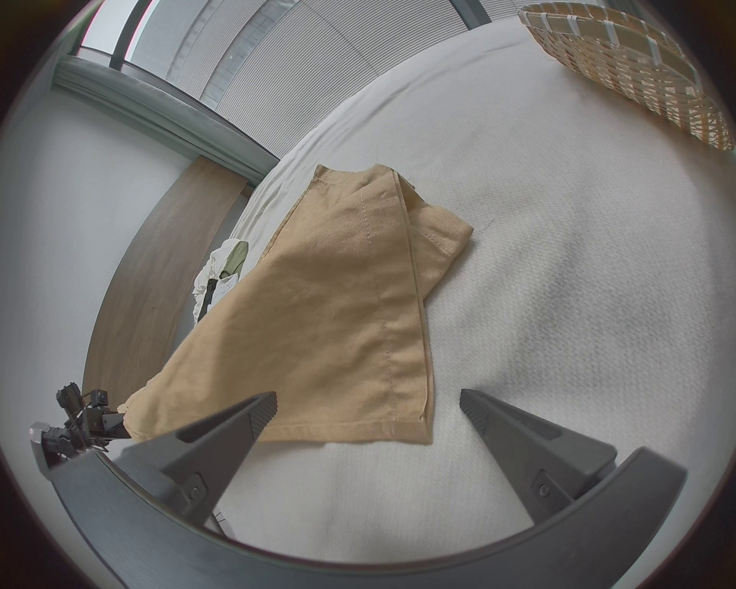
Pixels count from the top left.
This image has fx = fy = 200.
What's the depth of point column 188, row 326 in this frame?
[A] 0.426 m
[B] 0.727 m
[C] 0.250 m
B
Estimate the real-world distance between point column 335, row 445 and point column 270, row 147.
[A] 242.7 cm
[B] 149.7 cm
B
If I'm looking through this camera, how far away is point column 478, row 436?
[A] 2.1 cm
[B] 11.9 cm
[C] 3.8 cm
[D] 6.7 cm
D
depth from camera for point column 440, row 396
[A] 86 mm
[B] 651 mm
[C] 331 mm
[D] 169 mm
A
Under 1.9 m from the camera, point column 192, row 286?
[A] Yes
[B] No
A
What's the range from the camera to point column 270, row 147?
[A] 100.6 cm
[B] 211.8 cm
A
